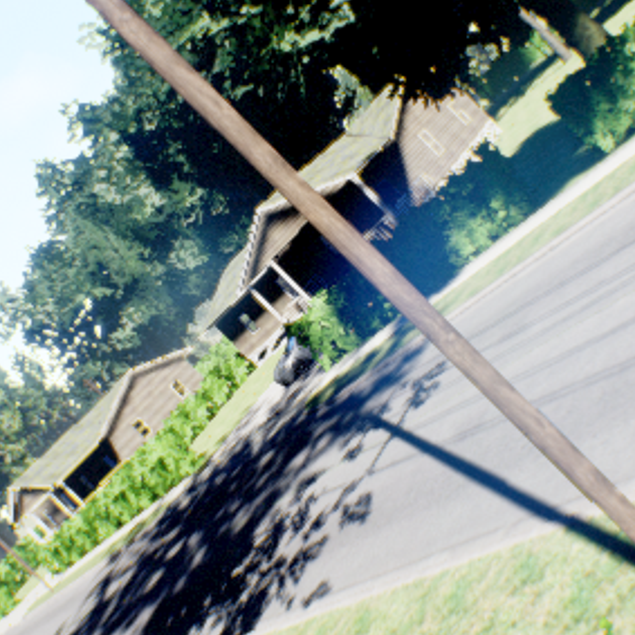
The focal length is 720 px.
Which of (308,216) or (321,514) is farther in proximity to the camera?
(321,514)

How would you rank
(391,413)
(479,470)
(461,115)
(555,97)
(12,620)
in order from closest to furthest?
(479,470) < (391,413) < (555,97) < (461,115) < (12,620)

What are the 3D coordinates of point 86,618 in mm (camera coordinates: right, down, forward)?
(-8241, 10565, 25771)

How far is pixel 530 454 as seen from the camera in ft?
29.9

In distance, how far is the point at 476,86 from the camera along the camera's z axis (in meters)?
73.7

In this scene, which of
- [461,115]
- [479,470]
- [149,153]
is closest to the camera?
[479,470]

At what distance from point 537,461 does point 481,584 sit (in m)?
1.90

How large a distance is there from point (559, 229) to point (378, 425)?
18.8 ft

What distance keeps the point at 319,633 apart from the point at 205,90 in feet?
24.5

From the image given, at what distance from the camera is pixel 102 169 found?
62691mm

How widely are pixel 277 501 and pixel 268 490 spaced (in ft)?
5.45

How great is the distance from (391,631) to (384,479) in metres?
4.38

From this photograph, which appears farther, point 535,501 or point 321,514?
point 321,514

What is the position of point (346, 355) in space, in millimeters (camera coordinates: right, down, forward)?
(941, 1240, 24773)

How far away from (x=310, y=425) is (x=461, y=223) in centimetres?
714

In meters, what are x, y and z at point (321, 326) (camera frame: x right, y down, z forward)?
(0.10, 0.26, 26.04)

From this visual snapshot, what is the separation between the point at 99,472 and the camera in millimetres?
57511

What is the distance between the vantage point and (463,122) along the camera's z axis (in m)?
41.8

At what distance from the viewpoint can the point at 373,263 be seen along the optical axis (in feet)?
16.2

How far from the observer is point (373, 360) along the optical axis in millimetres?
20547

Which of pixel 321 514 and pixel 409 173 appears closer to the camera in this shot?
pixel 321 514

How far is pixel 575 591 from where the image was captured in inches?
250

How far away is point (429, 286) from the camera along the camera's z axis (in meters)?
22.6
